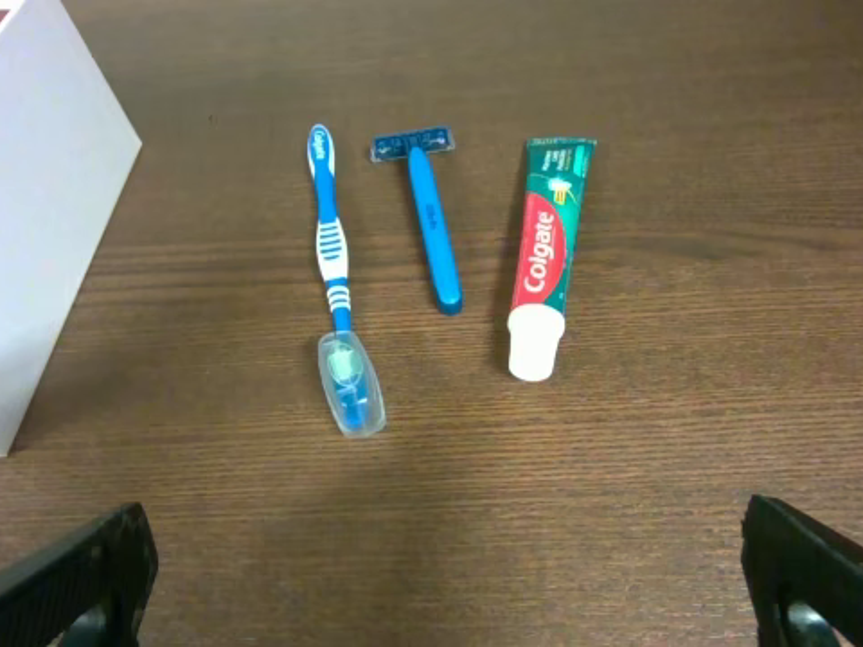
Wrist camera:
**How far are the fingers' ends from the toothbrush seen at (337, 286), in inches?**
6.6 inches

